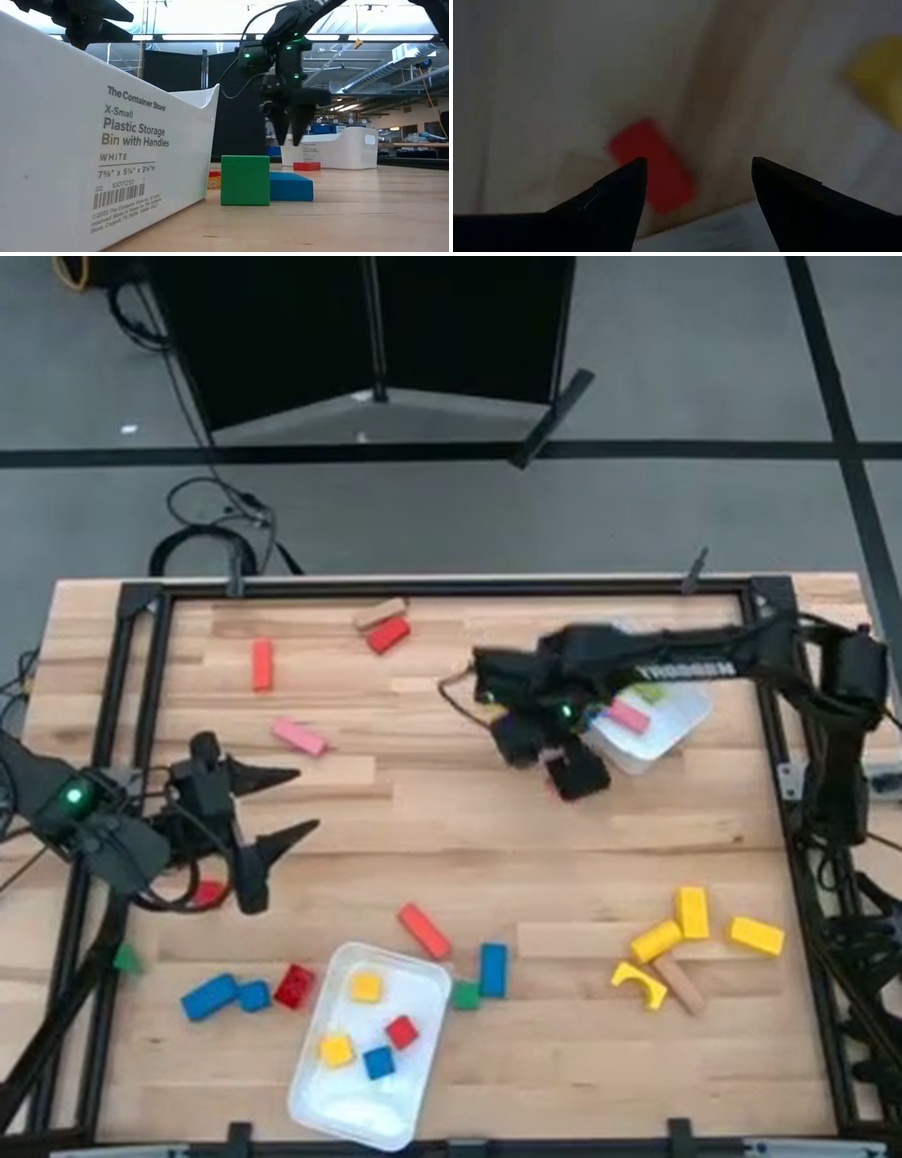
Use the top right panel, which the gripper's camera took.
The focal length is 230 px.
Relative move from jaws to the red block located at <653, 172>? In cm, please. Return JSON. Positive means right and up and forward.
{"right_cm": -3, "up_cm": -2, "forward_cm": 3}
